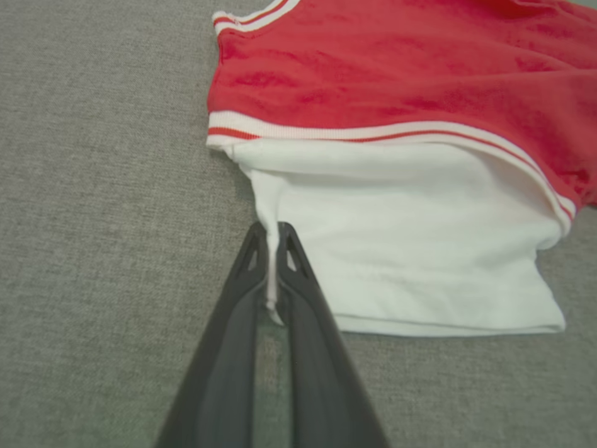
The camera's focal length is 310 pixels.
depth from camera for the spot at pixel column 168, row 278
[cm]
10.6 centimetres or so.
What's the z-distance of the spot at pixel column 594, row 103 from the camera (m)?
0.147 metres, roughly.
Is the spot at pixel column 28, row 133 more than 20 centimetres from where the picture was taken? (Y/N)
N
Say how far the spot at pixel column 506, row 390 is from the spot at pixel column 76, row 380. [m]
Just about 0.146 metres.
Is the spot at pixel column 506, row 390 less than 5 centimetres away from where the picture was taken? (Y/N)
N
